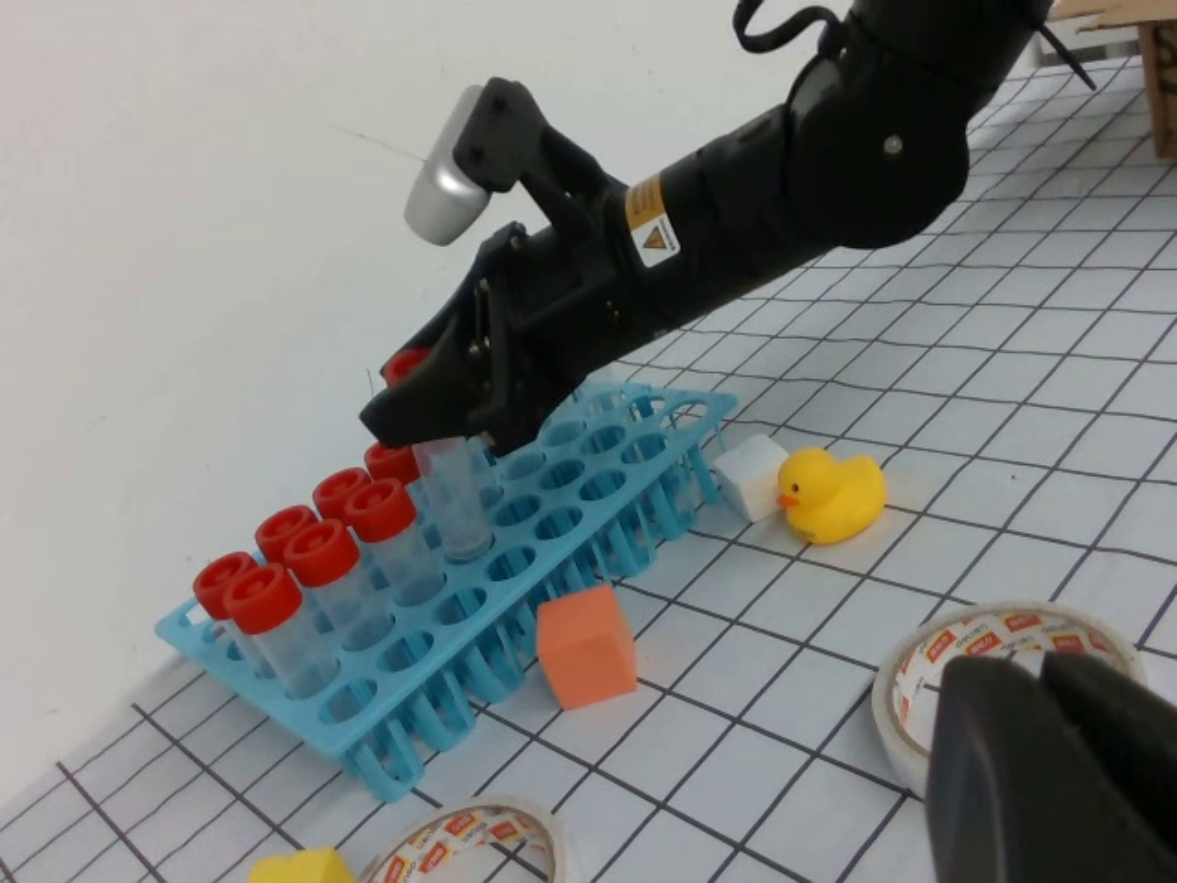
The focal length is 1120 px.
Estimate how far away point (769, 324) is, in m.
0.761
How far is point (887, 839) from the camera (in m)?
0.377
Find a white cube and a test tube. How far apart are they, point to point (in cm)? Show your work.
White cube: at (749, 468), depth ≈ 55.6 cm
Test tube: at (263, 598), depth ≈ 45.8 cm
Gap across the image ≈ 21.8 cm
Depth gap = 55.6 − 45.8 = 9.8 cm
Distance = √(gap across the image² + depth gap²) = √(21.8² + 9.8²) = 23.9 cm
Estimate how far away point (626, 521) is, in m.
0.553
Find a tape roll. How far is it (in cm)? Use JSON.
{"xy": [1019, 630], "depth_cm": 41.7}
